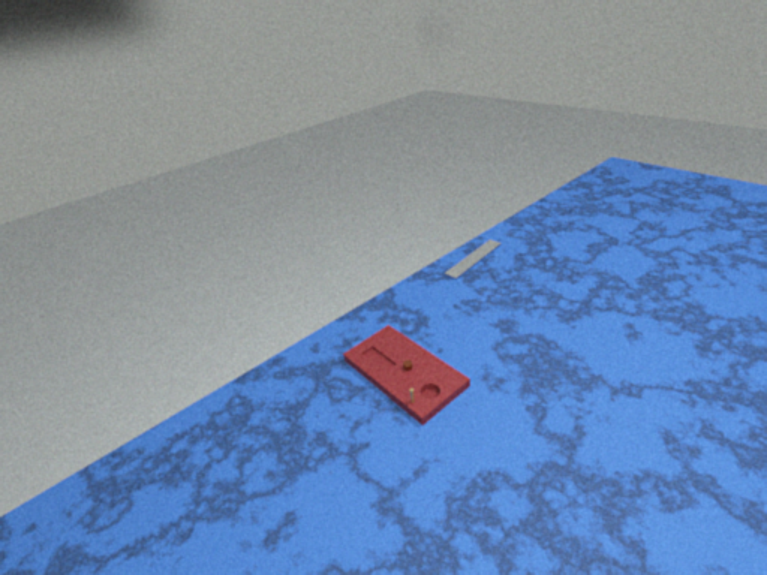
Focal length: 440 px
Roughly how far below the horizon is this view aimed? 35°
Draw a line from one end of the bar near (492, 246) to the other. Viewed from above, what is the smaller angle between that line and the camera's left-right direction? 46°
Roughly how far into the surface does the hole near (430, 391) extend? 0.010 m
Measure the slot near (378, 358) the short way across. 0.021 m
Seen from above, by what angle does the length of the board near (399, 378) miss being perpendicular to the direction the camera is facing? 49°
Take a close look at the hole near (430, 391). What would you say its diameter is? 0.025 m
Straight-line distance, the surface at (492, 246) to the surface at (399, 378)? 0.378 m
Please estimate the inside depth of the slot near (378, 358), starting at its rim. 0.005 m
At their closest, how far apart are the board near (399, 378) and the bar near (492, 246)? 0.171 m
